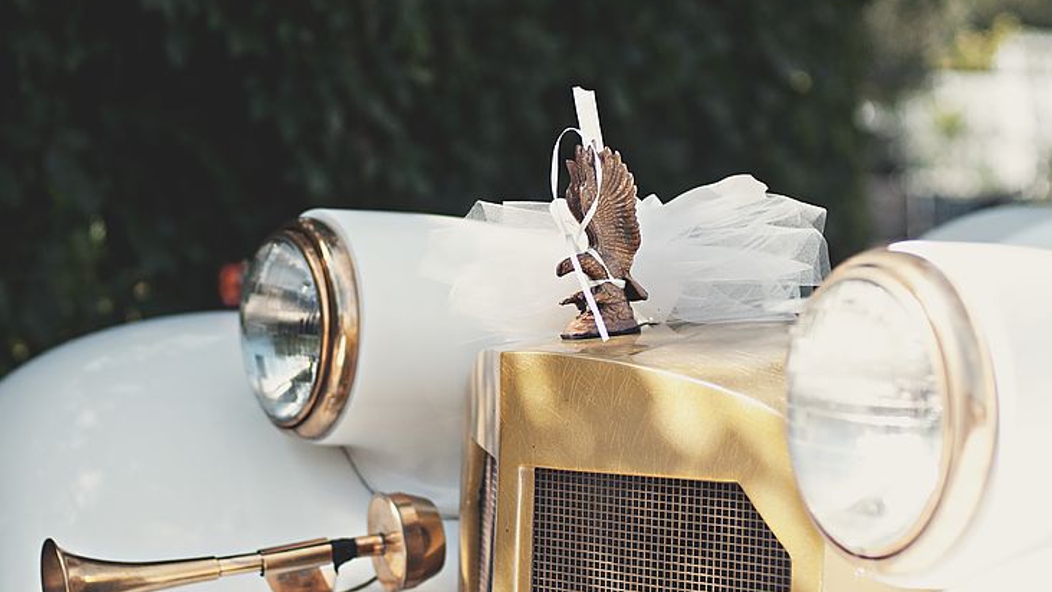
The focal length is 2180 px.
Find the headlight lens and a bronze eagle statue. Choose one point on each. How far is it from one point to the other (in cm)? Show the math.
Headlight lens: pixel (890, 411), depth ≈ 118.9 cm
Bronze eagle statue: pixel (605, 243), depth ≈ 159.8 cm
Gap across the image ≈ 16.7 cm
Depth gap = 159.8 − 118.9 = 40.9 cm
Straight-line distance = √(gap across the image² + depth gap²) = √(16.7² + 40.9²) = 44.2 cm
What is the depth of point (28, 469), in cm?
186.0
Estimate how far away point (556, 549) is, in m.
1.545
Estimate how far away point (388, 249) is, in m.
1.755
